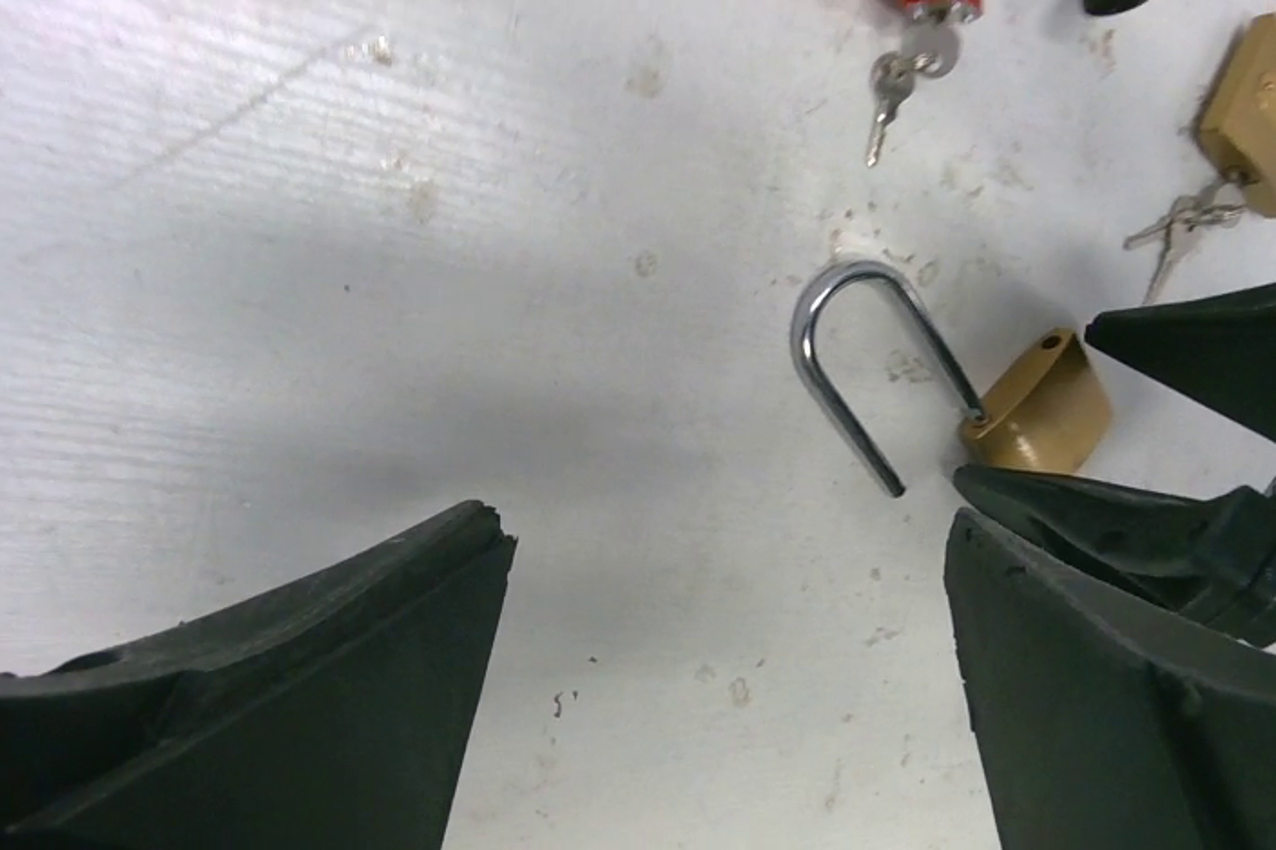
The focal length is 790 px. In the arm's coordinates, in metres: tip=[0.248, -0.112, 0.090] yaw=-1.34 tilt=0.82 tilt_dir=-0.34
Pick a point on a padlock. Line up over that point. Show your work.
Padlock: pixel (1266, 120)
Where the gripper would land: (587, 435)
Offset right in the picture ≈ 0.269 m
Offset up in the picture ≈ 0.101 m
Picture right, in the arm's axes = (cos(yaw), sin(yaw)) = (cos(-1.34), sin(-1.34)) = (0.229, -0.973)
Picture up, in the arm's axes = (-sin(yaw), cos(yaw)) = (0.973, 0.229)
Move = offset right × picture right + offset up × picture up = 0.269 × (0.229, -0.973) + 0.101 × (0.973, 0.229) = (0.160, -0.239) m
Target = tip + move = (0.248, -0.112) + (0.160, -0.239) = (0.408, -0.351) m
Distance to move = √(0.160² + (-0.239)²) = 0.288 m
Lined up to begin with (within 0.02 m)? 0.288 ≥ 0.02, so no
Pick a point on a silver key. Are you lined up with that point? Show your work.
Silver key: pixel (892, 80)
Where the gripper would land: (587, 435)
Offset right in the picture ≈ 0.097 m
Offset up in the picture ≈ 0.101 m
Picture right, in the arm's axes = (cos(yaw), sin(yaw)) = (cos(-1.34), sin(-1.34)) = (0.229, -0.973)
Picture up, in the arm's axes = (-sin(yaw), cos(yaw)) = (0.973, 0.229)
Move = offset right × picture right + offset up × picture up = 0.097 × (0.229, -0.973) + 0.101 × (0.973, 0.229) = (0.120, -0.071) m
Target = tip + move = (0.248, -0.112) + (0.120, -0.071) = (0.368, -0.183) m
Distance to move = √(0.120² + (-0.071)²) = 0.139 m
Lined up (within 0.02 m)? 0.139 ≥ 0.02, so no
